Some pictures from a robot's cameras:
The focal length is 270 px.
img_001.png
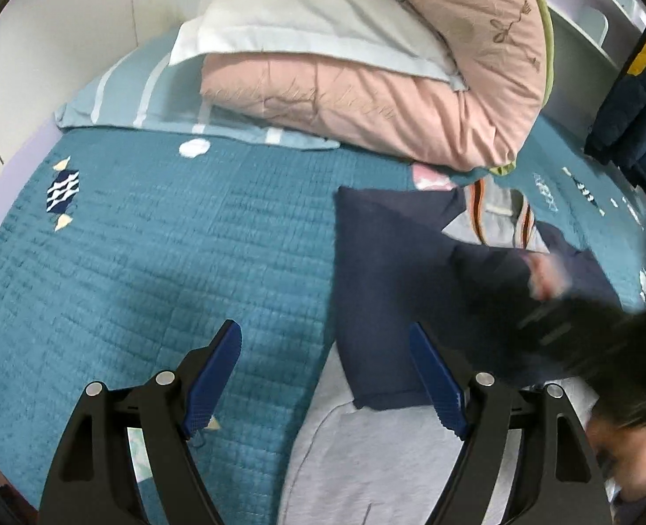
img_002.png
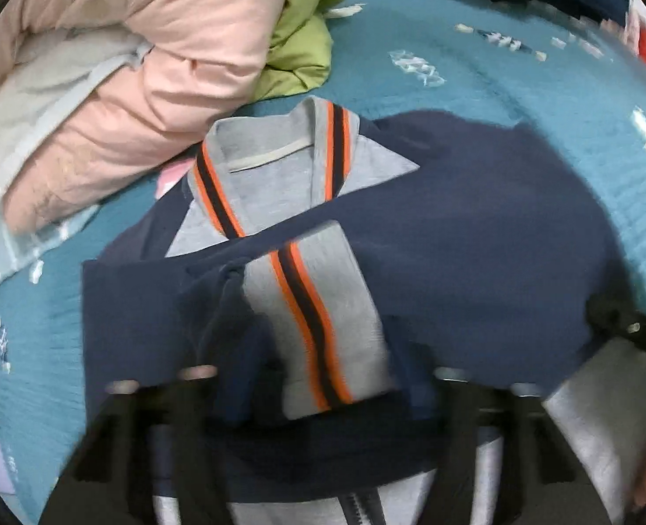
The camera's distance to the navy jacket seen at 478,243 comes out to 13.1 centimeters.
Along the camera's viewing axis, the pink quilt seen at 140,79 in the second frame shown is 14.3 centimeters out.
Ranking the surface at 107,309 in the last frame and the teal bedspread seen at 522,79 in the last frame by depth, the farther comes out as the teal bedspread seen at 522,79 in the last frame.
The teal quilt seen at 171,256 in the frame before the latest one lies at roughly 21.2 centimeters from the camera.
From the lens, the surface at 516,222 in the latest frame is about 13.3 centimeters away.
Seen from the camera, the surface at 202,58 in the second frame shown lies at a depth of 14.9 centimeters.
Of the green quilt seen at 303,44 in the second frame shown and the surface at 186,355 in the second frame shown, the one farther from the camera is the green quilt seen at 303,44 in the second frame shown.
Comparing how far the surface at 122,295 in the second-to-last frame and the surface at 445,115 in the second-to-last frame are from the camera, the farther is the surface at 445,115 in the second-to-last frame.
